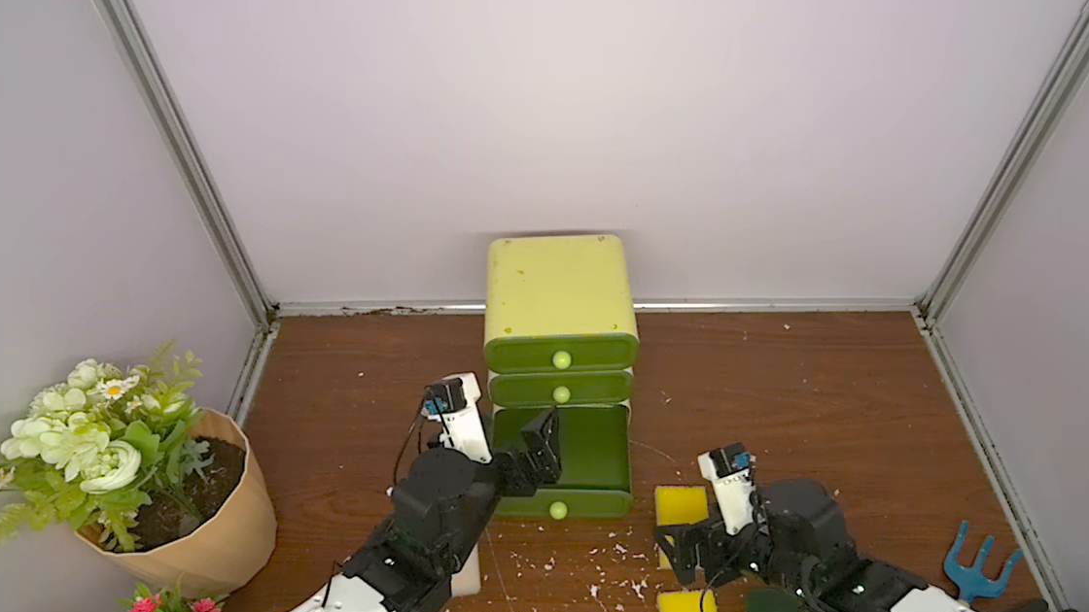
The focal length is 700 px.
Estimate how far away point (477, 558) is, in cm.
93.2
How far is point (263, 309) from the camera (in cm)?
124.7
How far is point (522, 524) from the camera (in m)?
0.97
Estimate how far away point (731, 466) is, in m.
0.74
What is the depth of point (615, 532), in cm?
96.2
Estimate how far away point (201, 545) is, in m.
0.78
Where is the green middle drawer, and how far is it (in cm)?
(514, 388), 97.0 cm
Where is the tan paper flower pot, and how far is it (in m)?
(210, 526), 0.780 m
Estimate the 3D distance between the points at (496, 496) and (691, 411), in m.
0.49
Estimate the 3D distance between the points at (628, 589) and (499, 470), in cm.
30.6
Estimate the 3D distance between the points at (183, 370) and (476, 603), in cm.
44.7
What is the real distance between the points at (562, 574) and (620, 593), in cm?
7.9
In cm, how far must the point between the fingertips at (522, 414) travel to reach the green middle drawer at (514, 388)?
16.9
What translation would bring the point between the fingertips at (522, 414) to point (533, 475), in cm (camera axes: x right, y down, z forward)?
1.5, 5.9, -7.7
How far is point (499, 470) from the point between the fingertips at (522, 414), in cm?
10.4
